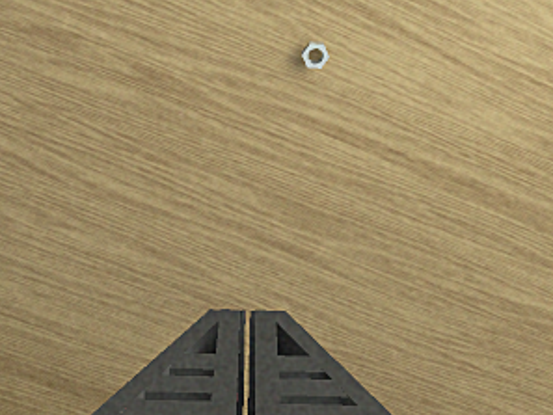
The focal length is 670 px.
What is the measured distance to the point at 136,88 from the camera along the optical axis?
379 millimetres

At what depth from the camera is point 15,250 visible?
0.423 metres

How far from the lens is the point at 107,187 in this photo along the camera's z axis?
405 mm

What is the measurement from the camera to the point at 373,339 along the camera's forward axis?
0.461m

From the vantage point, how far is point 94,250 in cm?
42.5

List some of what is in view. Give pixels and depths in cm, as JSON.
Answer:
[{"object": "nut", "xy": [319, 62], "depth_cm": 37.0}]

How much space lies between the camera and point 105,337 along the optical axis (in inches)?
17.94

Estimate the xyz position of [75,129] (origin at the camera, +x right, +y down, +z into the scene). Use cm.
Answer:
(-11.8, -4.6, 38.9)

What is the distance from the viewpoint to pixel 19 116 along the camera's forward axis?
38.4 centimetres

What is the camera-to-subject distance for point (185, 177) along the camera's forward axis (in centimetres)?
40.4

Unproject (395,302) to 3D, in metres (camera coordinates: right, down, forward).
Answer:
(0.078, 0.063, 0.448)
